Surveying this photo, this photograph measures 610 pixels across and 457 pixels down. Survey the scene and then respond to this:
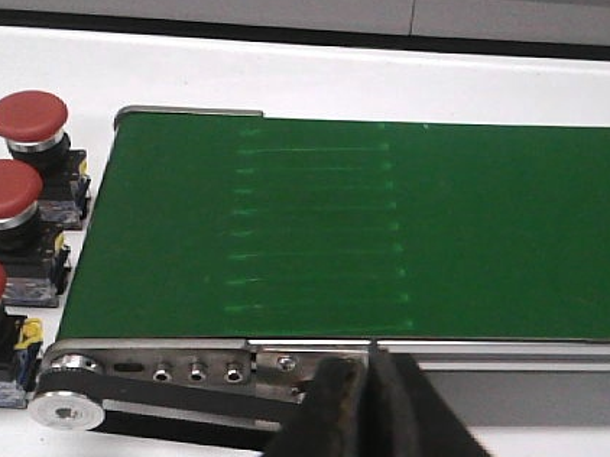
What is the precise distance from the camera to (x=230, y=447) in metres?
0.302

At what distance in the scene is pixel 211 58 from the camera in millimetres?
553

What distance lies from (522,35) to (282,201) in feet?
1.051

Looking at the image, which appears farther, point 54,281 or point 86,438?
point 54,281

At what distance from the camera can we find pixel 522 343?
29.4 cm

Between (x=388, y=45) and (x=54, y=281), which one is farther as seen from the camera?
(x=388, y=45)

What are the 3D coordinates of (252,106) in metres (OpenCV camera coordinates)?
(-0.037, -0.087, 0.513)

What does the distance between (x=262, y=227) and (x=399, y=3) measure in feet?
0.952

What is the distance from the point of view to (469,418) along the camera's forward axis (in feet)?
1.131

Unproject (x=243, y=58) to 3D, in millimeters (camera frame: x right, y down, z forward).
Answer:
(-47, -131, 555)

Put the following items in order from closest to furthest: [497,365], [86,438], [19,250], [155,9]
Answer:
1. [497,365]
2. [86,438]
3. [19,250]
4. [155,9]

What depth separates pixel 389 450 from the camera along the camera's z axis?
95 mm

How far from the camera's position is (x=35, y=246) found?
0.365m

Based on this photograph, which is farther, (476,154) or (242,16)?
(242,16)

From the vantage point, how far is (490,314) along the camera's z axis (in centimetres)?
30.3

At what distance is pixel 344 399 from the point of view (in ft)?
0.332

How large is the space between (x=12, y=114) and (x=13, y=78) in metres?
0.163

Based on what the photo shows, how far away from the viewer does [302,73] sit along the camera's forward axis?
21.43 inches

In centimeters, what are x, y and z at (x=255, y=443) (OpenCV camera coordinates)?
(-2.1, 9.1, 30.4)

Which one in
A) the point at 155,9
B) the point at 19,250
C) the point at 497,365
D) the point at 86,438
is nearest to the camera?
the point at 497,365

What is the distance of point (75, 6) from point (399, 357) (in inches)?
20.62

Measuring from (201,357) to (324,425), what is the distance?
203 millimetres

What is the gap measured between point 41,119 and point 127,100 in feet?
0.458
